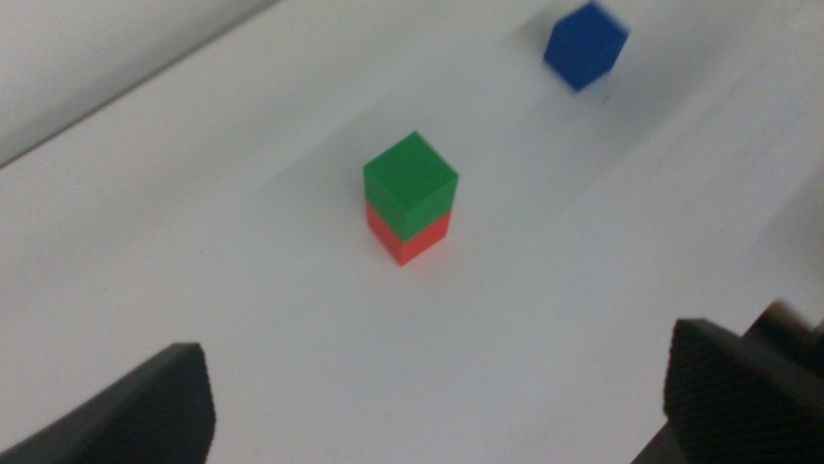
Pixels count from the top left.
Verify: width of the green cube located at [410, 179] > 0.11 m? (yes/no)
No.
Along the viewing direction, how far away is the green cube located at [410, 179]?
42.3 cm.
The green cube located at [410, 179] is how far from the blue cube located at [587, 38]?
26.5 cm.
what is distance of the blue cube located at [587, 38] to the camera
56.2 cm.
